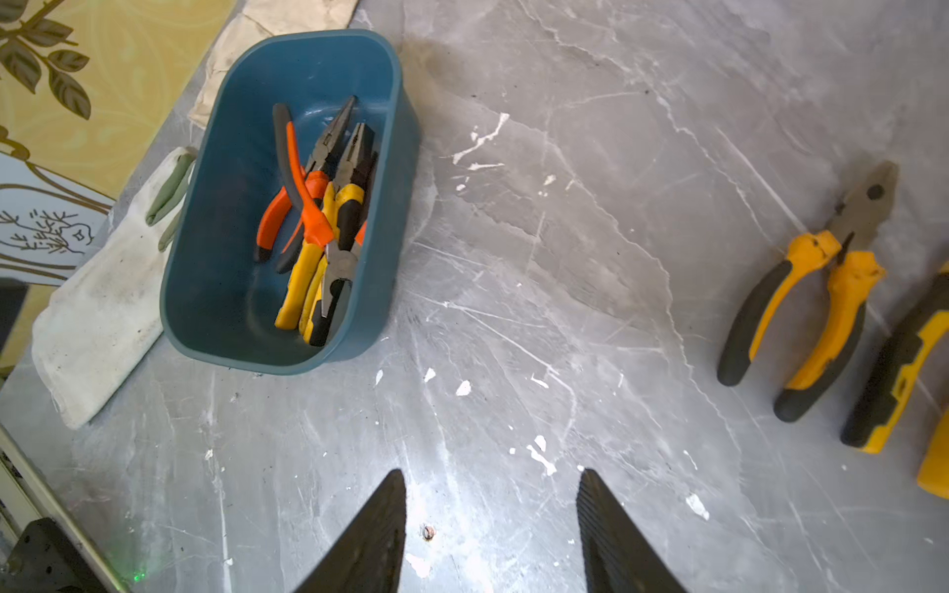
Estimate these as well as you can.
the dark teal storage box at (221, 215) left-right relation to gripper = left
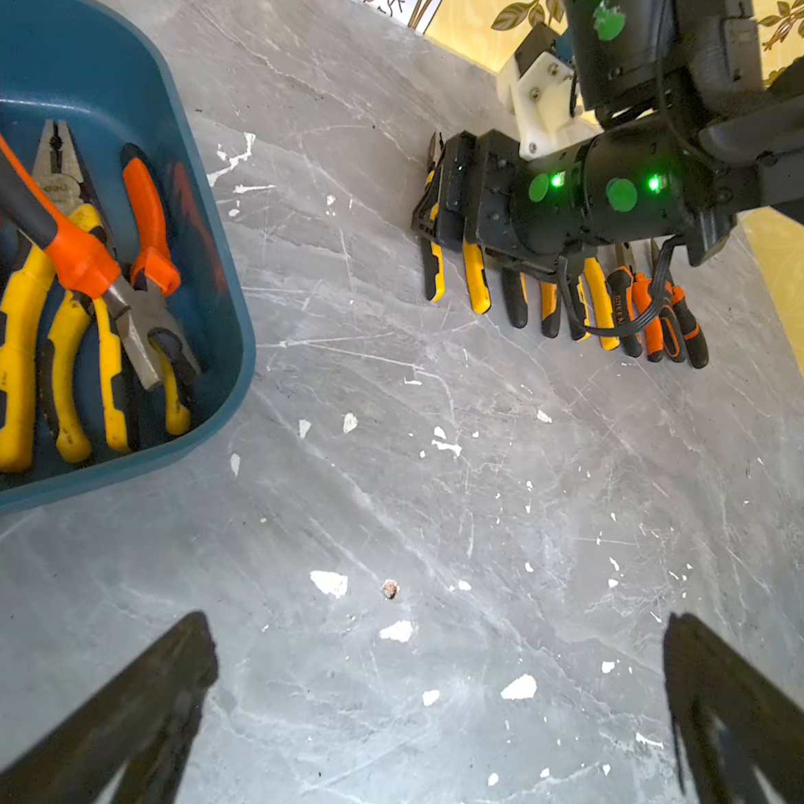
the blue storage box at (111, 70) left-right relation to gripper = left
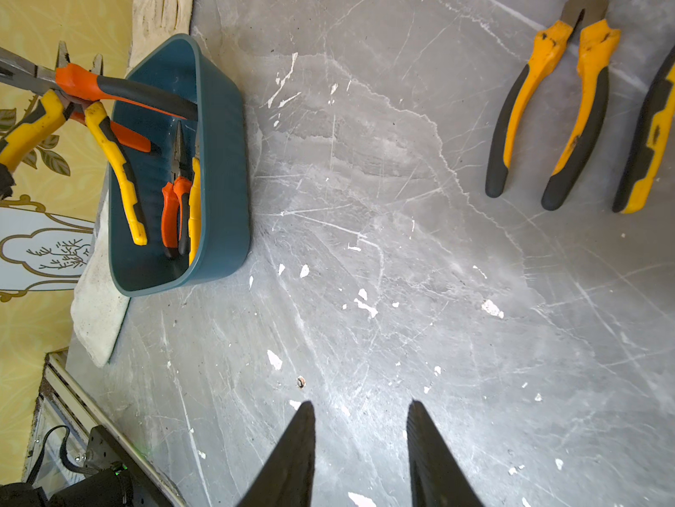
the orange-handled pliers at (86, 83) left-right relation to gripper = left
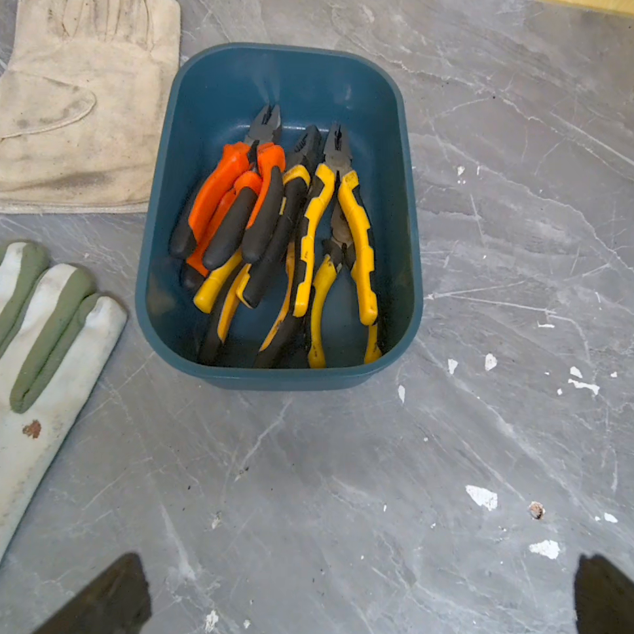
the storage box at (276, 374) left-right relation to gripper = left
